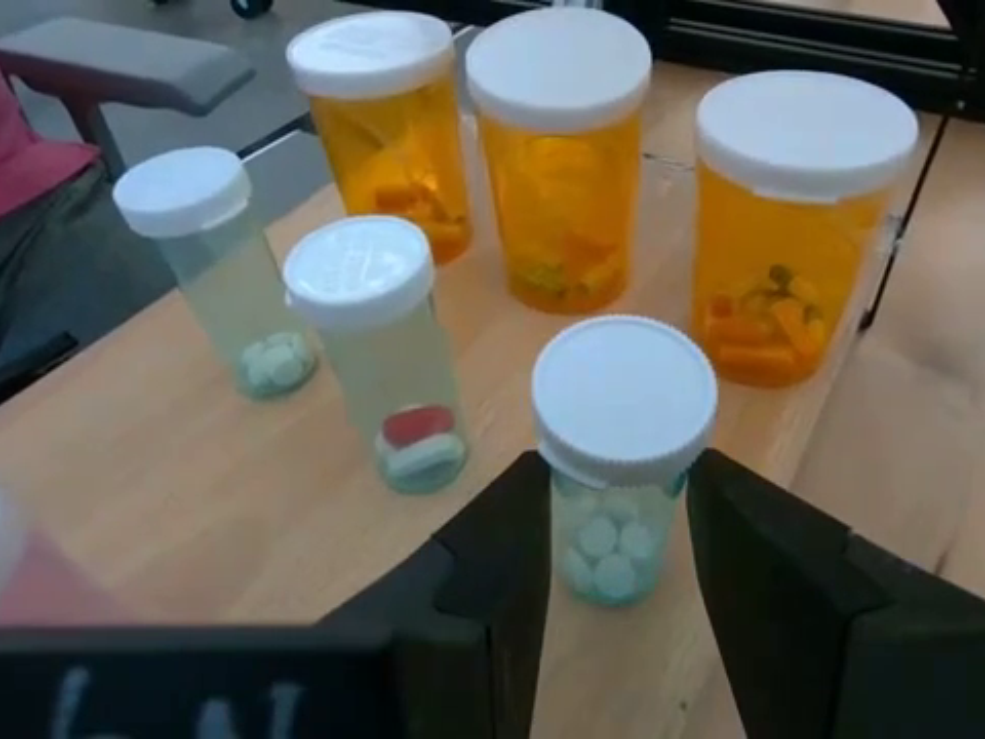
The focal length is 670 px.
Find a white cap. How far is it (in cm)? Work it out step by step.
Location: (624, 386)
Endpoints: (534, 405), (717, 395)
Size in the image = √((717 − 534)² + (405 − 395)²) = 183 px
Real size ≈ 2.6 cm
Depth = focal length × real size ÷ size in the image = 670 × 2.6 ÷ 183 = 9.5 cm
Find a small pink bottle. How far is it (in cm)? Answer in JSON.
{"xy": [1, 577], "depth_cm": 8.7}
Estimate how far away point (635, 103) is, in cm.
15.8
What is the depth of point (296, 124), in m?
2.101
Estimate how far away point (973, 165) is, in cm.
33.1
